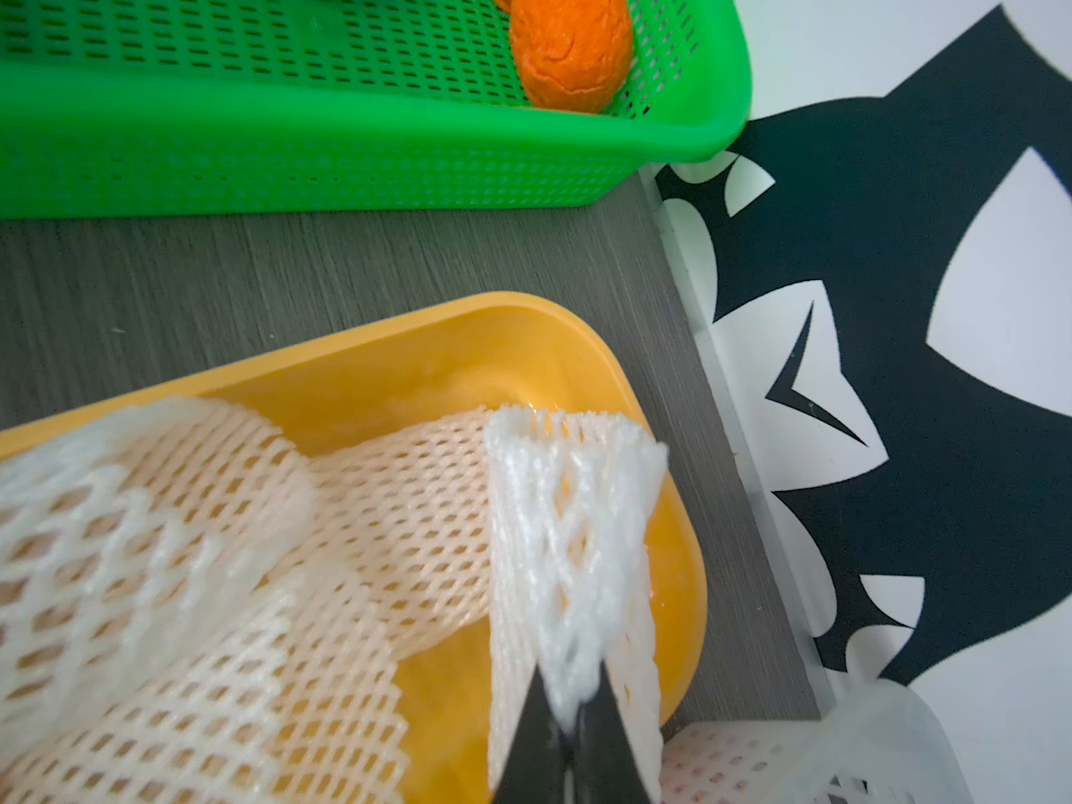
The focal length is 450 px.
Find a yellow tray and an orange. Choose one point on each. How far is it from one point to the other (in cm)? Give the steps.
Yellow tray: at (493, 350), depth ≈ 19.9 cm
Orange: at (569, 37), depth ≈ 23.3 cm
Gap in the image plane ≈ 15.8 cm
Depth gap = 23.3 - 19.9 = 3.4 cm
Distance = sqrt(gap in the image plane^2 + depth gap^2) = sqrt(15.8^2 + 3.4^2) = 16.2 cm
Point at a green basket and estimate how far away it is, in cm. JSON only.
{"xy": [131, 107], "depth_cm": 11.0}
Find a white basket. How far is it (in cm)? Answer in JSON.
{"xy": [882, 752], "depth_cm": 16.3}
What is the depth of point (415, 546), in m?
0.17
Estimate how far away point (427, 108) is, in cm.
14.4
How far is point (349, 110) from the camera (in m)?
0.13
